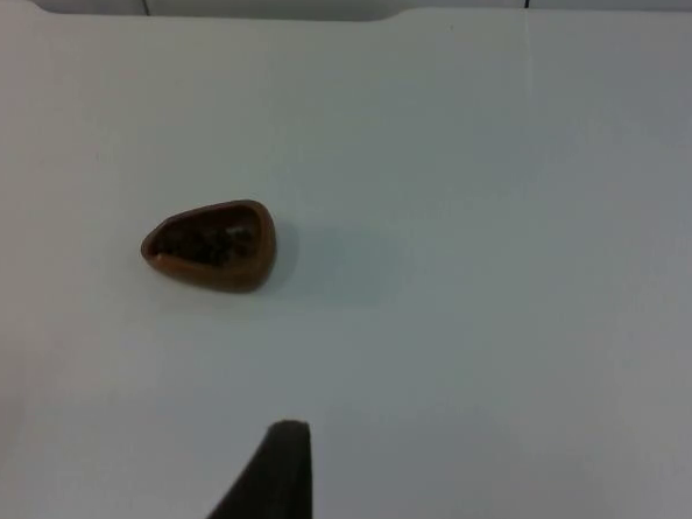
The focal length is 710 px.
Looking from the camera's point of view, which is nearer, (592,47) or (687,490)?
(687,490)

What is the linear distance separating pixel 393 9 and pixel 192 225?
0.368 m

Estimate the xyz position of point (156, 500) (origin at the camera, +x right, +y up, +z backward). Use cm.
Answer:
(-10.6, -13.5, -39.6)

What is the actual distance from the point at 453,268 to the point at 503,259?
0.121 ft

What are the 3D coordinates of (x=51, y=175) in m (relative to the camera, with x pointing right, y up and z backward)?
(-0.240, 0.068, -0.584)

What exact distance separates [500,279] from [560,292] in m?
0.041

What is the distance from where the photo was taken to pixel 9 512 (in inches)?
15.53

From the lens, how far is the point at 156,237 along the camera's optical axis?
0.499 m

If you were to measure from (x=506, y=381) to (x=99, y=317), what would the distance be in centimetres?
27.3

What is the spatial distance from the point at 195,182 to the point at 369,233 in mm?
152

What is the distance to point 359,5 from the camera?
749mm

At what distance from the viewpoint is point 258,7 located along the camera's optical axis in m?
0.761

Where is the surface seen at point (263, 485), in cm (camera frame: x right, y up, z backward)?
(-1.1, -2.9, -9.2)

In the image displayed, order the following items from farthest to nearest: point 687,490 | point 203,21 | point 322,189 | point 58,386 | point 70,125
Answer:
point 203,21 → point 70,125 → point 322,189 → point 58,386 → point 687,490

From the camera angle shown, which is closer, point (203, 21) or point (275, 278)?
point (275, 278)

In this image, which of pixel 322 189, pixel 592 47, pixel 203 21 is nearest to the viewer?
pixel 322 189

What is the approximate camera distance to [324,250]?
0.519 meters

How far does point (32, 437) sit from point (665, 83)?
0.579 meters

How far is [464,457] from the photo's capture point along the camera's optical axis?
40.7cm

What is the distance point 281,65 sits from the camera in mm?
680

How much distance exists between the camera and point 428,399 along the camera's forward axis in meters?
0.433

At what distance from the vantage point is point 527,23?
0.713m
